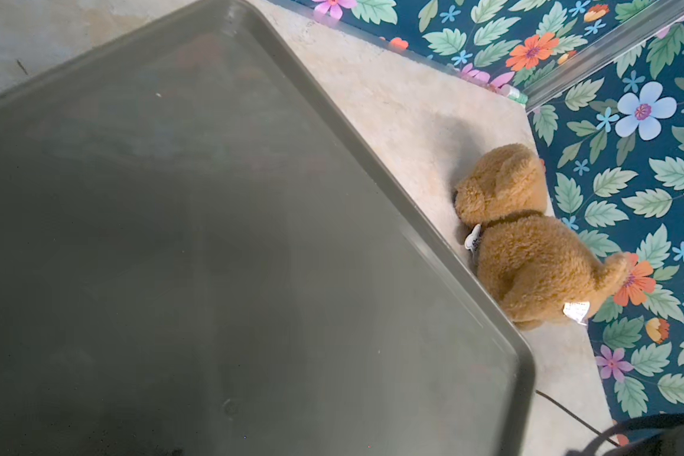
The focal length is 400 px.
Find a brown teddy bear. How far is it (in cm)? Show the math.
Pixel: (540, 271)
Endpoints: (468, 176), (593, 314)
Size in pixels = sqrt((593 - 468)**2 + (314 - 176)**2) = 186 px
True size ~ 21.8 cm
Depth = focal length * true size / size in pixels = 400 * 21.8 / 186 = 46.9 cm
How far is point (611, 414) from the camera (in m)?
0.73
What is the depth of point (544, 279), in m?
0.45
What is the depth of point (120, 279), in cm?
10.9
